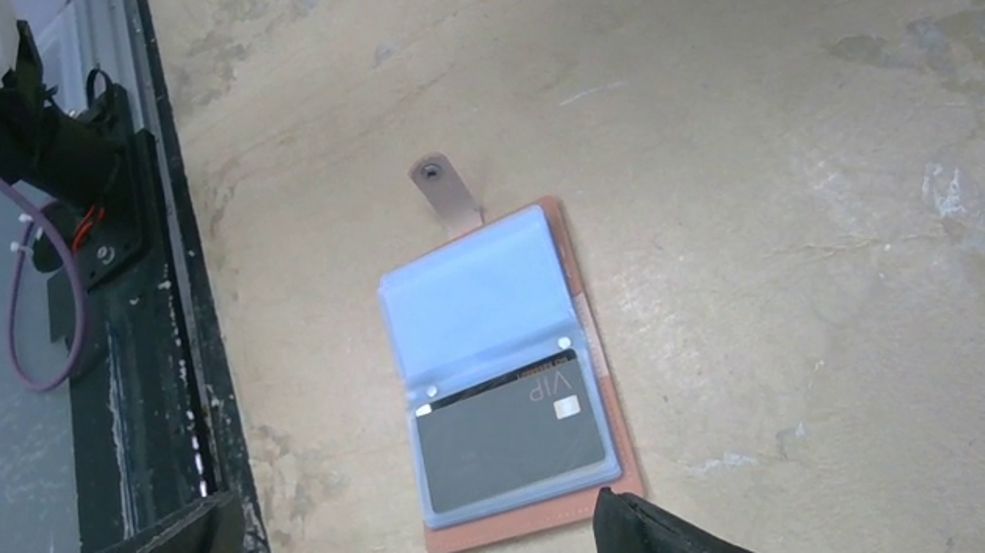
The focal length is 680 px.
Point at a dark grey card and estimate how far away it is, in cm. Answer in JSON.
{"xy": [510, 431], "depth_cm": 31.2}
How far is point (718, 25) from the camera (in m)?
0.331
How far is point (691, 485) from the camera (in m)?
0.277
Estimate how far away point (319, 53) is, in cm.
48.3
